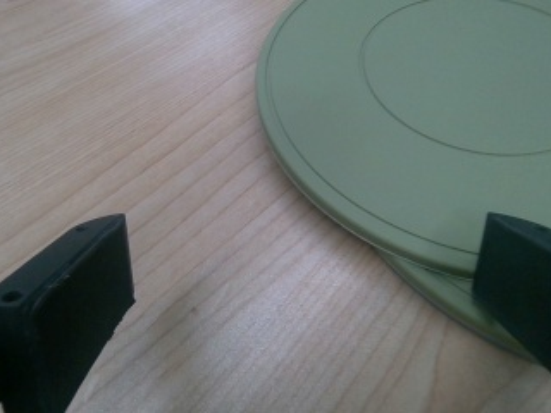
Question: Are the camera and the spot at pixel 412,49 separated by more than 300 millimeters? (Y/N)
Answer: N

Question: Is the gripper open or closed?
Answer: The gripper is open.

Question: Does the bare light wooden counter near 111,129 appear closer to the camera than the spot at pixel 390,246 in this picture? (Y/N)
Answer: N

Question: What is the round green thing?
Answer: A flat disc, possibly a lid or mat

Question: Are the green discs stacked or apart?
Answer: Stacked, slightly offset

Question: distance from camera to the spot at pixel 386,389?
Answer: Around 99 millimeters

